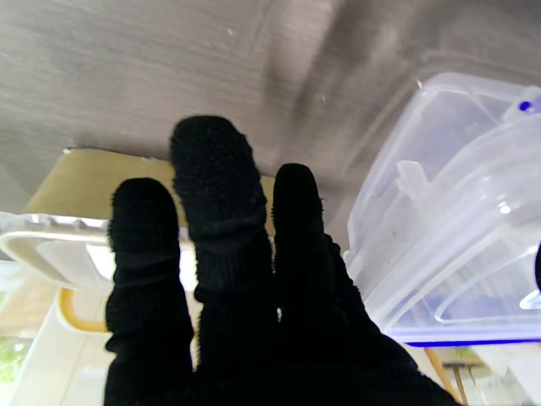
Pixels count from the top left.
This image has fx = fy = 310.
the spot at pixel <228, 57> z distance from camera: 13.2 centimetres
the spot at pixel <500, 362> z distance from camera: 47.4 centimetres
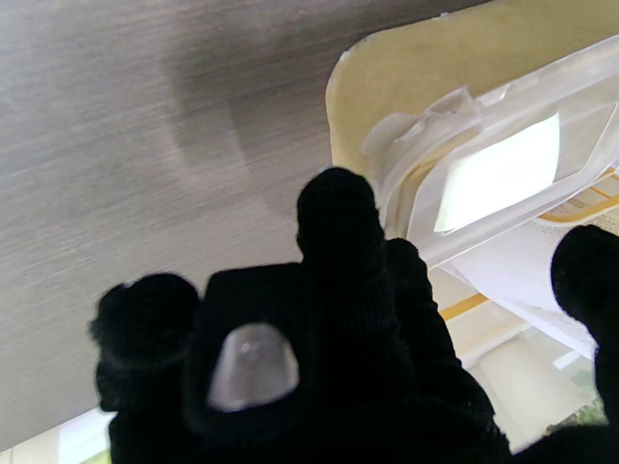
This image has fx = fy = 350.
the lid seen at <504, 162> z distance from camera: 14.4 centimetres
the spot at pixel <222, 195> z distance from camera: 17.3 centimetres
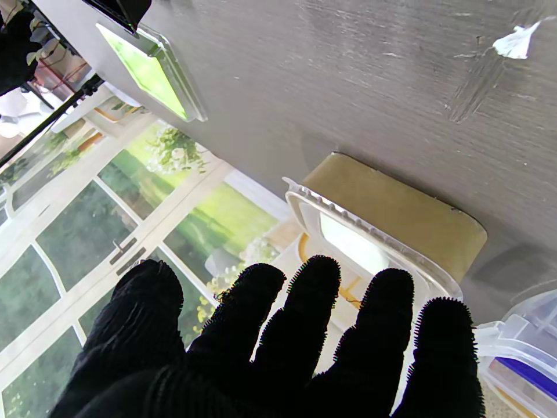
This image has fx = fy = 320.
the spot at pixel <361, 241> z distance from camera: 28.0 centimetres
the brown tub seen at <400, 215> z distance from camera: 25.9 centimetres
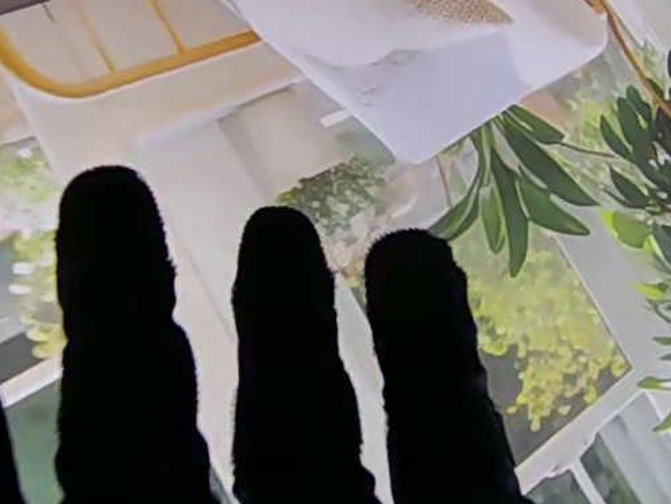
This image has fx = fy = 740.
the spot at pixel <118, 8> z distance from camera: 48.5 centimetres
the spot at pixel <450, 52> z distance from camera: 60.3 centimetres
